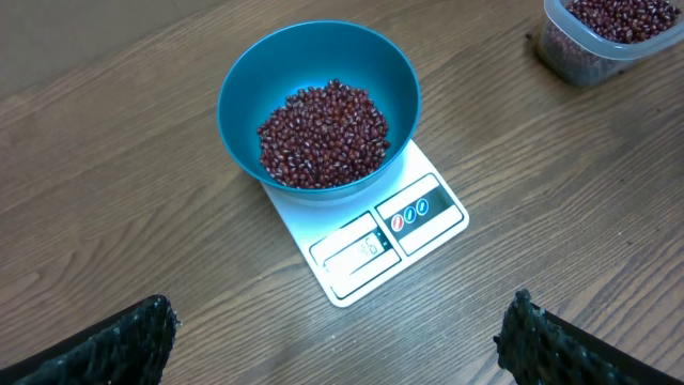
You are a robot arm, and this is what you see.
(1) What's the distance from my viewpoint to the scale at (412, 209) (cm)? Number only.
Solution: 33.0
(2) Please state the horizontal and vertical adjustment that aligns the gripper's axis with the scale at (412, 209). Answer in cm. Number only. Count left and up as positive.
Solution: -6.6, -8.6
